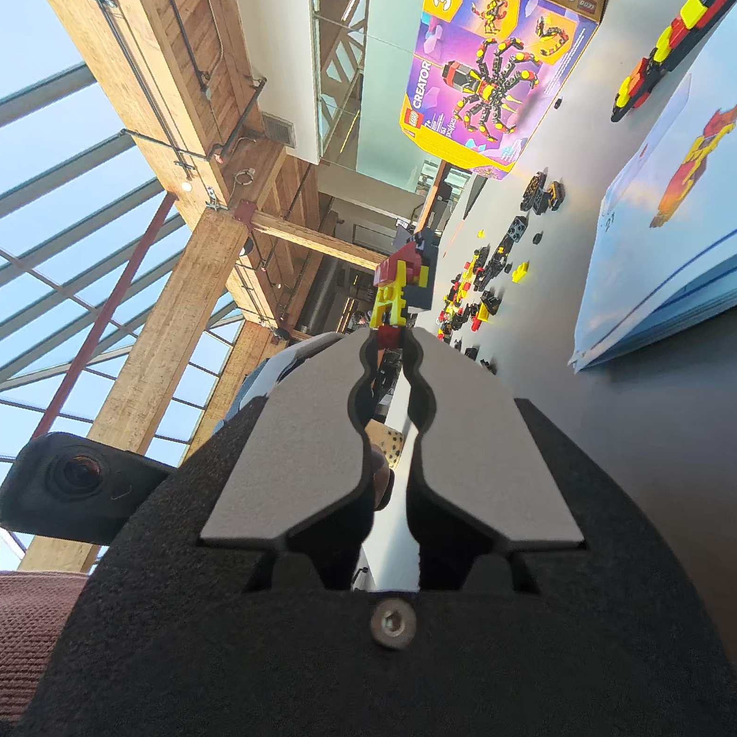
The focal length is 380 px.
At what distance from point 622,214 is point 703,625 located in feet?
0.507

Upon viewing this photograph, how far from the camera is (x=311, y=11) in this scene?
12.011 ft

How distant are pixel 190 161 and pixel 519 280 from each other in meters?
5.172

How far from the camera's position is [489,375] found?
0.101 metres

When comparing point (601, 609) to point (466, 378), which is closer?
point (601, 609)

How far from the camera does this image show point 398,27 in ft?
11.847

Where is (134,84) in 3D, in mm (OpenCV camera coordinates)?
(-2125, -2604, 3570)

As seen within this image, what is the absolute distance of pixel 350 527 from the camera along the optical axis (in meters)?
0.071

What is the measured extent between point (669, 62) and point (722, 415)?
0.566ft

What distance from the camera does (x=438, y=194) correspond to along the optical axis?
8.202 feet

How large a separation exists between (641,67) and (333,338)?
201 millimetres

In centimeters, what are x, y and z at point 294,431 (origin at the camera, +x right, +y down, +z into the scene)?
(-1.6, 1.4, 8.5)

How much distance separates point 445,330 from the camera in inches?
18.62

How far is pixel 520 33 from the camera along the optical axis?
0.303 meters

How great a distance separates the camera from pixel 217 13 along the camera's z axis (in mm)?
3944

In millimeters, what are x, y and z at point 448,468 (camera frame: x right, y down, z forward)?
(16, 20, 75)

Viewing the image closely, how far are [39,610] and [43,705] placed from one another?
0.351 metres

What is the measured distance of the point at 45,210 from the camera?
14.842 ft

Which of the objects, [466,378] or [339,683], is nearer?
[339,683]

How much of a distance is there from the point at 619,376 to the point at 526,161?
0.324 meters
